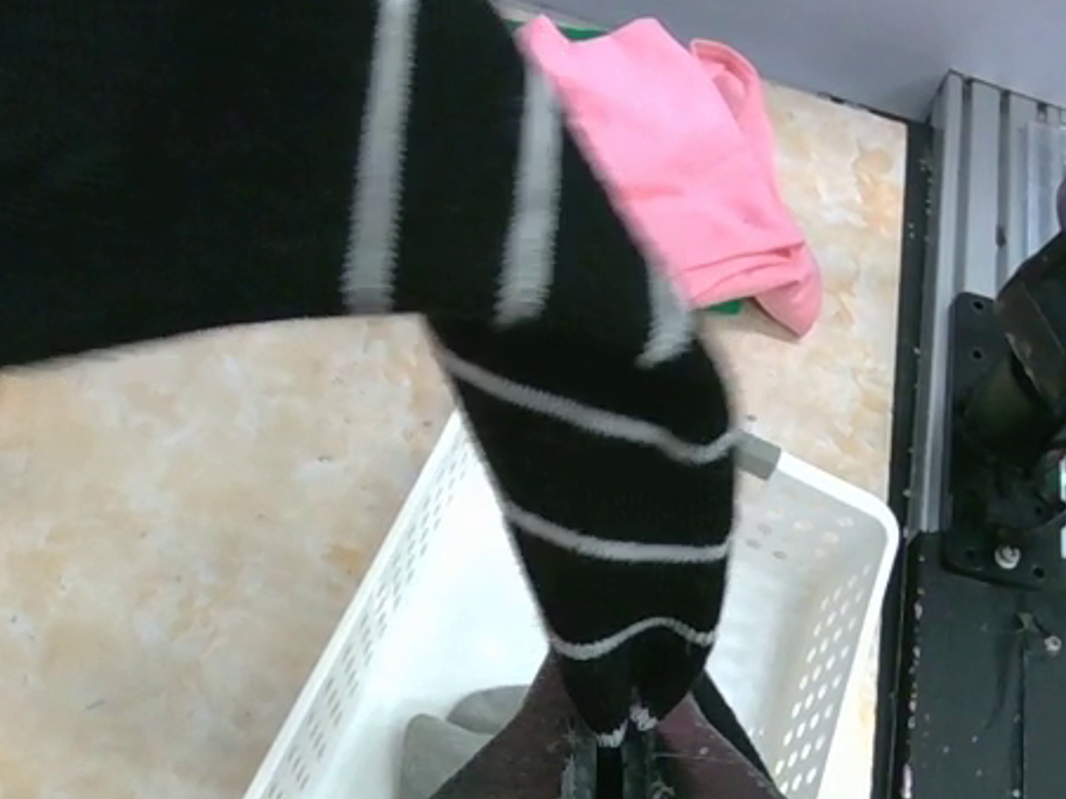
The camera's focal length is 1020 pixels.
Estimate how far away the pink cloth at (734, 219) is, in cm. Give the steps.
True span ≈ 22.0 cm
Endpoints: (620, 28), (803, 333)
Span in pixels = √((803 − 620)² + (333 − 28)²) = 356 px
Distance from the camera = focal length × true span / span in pixels = 1020 × 22.0 / 356 = 63.0 cm
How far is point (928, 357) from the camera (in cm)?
62.9
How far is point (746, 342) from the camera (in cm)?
60.8
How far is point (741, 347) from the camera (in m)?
0.606
